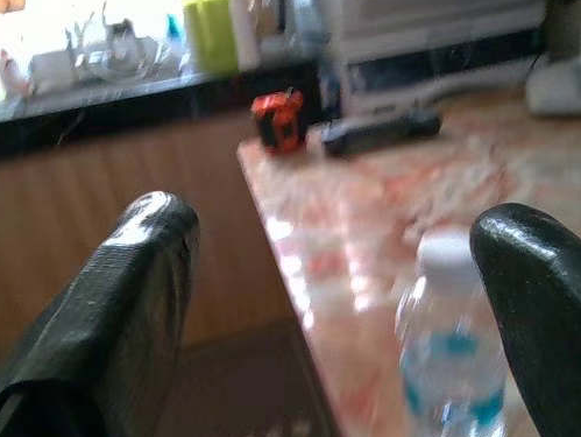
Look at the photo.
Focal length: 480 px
What's the camera depth reading for pixel (439, 401)?
A) 4.8 in
B) 9.7 in
B
What's the camera depth reading for the bottle at pixel (453, 374)?
A) 95.6 in
B) 44.2 in
C) 9.5 in
D) 20.4 in
C
What's the camera depth reading for pixel (372, 404)?
A) 19.5 in
B) 12.8 in
B
What's the camera depth reading for pixel (580, 399)?
A) 2.6 in
B) 1.2 in
C) 0.6 in
A
What's the camera depth reading for pixel (500, 232)?
A) 3.5 in
B) 6.5 in
A
What's the camera depth reading for pixel (378, 263)?
A) 12.2 in
B) 18.5 in
C) 8.1 in
B
